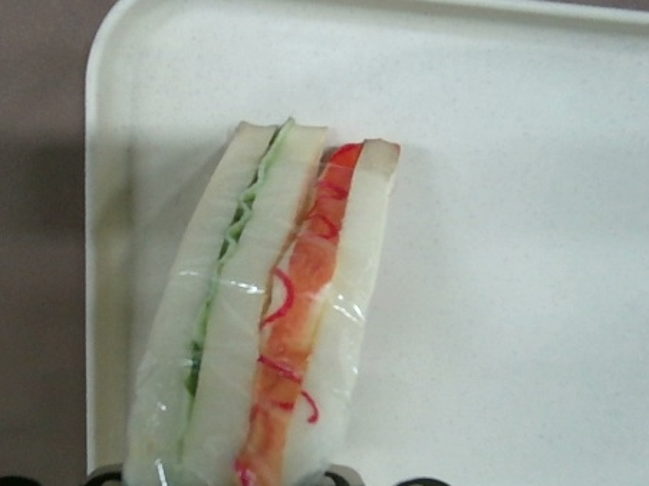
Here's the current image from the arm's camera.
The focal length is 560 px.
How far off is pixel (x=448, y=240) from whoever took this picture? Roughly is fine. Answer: About 0.19 metres.
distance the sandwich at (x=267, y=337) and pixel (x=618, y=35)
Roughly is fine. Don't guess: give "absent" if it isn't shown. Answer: It comes to 0.15 metres.
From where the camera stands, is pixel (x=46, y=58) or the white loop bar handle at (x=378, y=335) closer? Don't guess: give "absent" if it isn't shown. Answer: absent
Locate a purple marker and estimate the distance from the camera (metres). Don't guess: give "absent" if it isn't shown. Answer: absent
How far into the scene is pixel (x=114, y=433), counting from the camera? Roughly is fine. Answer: Looks like 0.19 metres.
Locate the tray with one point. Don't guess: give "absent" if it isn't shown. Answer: (x=562, y=195)
